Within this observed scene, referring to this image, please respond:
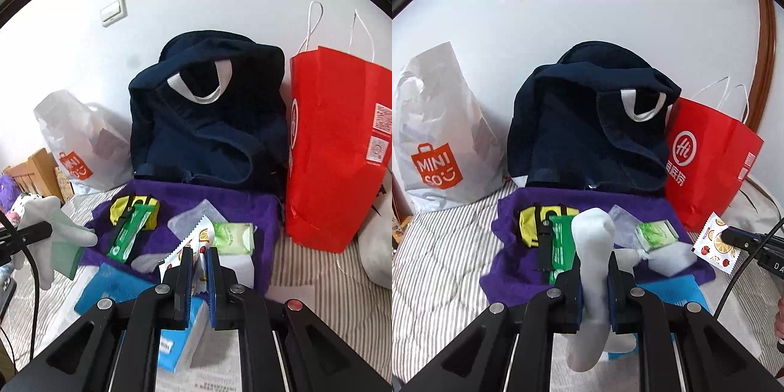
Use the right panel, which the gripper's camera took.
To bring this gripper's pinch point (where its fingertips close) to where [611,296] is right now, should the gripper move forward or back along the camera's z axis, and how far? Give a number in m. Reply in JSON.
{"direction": "back", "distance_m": 0.050}

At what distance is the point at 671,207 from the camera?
38.8 centimetres

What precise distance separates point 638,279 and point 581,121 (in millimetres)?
330

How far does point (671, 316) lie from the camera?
0.059m

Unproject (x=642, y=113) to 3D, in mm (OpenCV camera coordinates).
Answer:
(100, -157, 315)

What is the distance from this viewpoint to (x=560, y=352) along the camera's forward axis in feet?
0.539

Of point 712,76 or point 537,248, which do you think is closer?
point 537,248

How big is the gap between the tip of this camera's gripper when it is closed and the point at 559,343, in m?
0.151

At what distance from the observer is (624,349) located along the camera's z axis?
0.087m

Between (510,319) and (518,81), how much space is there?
457mm

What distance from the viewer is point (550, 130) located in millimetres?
394

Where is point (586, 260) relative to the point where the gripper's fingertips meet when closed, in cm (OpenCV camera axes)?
(-0.5, -1.2, -4.0)

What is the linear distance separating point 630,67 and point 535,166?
0.318 meters

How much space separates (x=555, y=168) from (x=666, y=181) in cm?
22.0

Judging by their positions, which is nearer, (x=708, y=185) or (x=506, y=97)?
(x=708, y=185)

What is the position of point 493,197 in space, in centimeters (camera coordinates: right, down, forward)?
(-20.8, -0.1, 37.0)

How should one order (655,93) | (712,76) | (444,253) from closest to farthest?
1. (444,253)
2. (655,93)
3. (712,76)

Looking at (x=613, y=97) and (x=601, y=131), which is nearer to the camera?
(x=613, y=97)

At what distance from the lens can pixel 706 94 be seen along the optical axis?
1.383 ft

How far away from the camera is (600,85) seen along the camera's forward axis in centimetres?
26.2

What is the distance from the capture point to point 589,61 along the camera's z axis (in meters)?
0.332

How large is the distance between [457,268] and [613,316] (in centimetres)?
27.8

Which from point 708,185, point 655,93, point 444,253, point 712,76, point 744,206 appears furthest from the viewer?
point 712,76

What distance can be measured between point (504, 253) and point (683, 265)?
272 mm

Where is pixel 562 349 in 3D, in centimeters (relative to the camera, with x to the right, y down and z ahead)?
(-3.3, 18.6, 16.8)

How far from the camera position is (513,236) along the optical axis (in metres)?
0.245

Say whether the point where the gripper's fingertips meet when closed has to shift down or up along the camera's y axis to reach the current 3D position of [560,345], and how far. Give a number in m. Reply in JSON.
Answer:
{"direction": "down", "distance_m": 0.138}
